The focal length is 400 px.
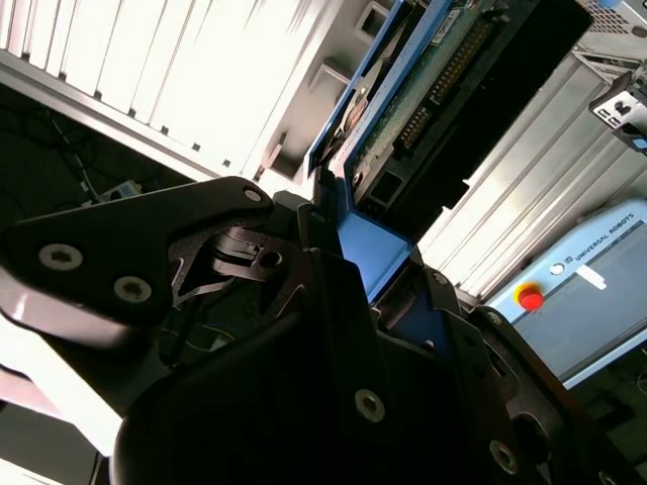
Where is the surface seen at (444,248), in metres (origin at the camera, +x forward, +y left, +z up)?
(0.537, -0.164, -0.010)

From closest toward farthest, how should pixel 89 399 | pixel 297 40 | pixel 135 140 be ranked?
pixel 89 399 < pixel 297 40 < pixel 135 140

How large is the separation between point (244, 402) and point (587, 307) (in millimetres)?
616

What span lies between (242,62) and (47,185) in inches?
50.06

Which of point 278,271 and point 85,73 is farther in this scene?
point 85,73

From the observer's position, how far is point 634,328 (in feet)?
1.87

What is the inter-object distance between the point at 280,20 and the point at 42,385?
416 millimetres

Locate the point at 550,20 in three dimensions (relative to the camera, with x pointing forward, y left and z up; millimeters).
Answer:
(103, -59, 57)

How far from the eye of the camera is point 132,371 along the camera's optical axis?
6.7 cm

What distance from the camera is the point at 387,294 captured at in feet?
0.45

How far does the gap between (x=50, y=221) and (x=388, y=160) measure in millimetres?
91

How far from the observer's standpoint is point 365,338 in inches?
3.14

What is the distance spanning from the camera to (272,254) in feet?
0.37

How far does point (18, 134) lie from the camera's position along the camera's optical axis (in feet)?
4.19

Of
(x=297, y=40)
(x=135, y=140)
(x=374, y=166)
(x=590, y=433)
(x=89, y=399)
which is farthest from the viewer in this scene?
(x=135, y=140)

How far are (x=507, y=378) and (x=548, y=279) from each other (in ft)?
1.56

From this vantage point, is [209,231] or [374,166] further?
[374,166]

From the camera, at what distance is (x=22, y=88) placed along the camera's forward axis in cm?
43.8

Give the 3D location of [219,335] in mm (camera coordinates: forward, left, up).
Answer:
(1664, 426, -398)

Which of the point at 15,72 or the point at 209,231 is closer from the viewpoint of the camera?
the point at 209,231

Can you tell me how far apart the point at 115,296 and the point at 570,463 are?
10.0 centimetres

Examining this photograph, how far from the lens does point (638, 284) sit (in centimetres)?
52.9

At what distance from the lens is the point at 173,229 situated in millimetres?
86
